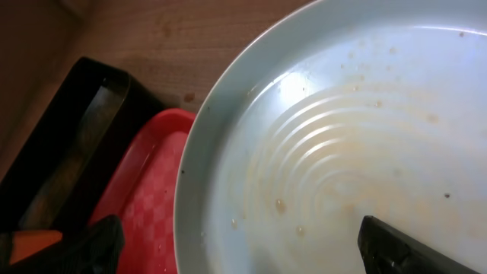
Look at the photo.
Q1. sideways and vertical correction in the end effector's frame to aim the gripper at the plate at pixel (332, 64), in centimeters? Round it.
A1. The gripper should go 5 cm right and 5 cm up.

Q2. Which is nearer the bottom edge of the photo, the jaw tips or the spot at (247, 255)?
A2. The spot at (247, 255) is nearer the bottom of the photo than the jaw tips.

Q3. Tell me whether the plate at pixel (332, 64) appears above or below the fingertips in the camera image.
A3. In the camera image, the plate at pixel (332, 64) is above the fingertips.

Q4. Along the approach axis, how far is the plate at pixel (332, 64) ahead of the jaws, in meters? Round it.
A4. About 0.08 m, forward only.

